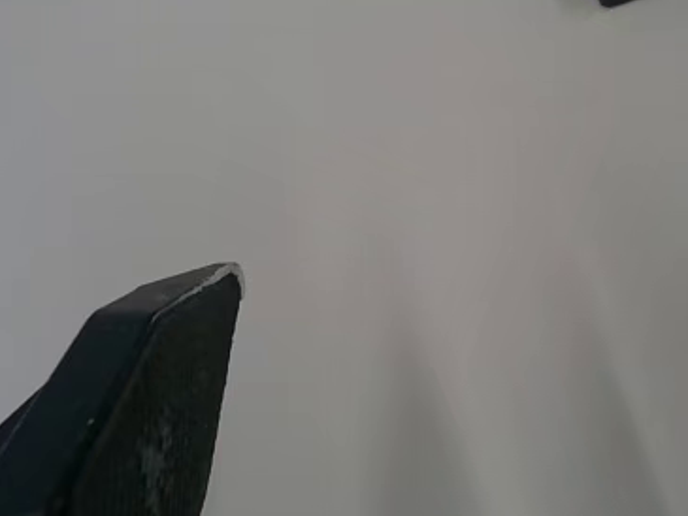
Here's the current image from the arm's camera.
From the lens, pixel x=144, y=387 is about 2.8 inches away.
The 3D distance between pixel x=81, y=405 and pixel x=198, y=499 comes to 1.0 inches.
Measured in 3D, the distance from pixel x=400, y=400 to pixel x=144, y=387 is 3.6 inches.
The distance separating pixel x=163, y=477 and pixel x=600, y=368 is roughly 3.8 inches.
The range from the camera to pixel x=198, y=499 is 3.4 inches.
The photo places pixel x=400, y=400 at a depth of 6.1 inches.
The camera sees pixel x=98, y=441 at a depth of 2.5 inches.
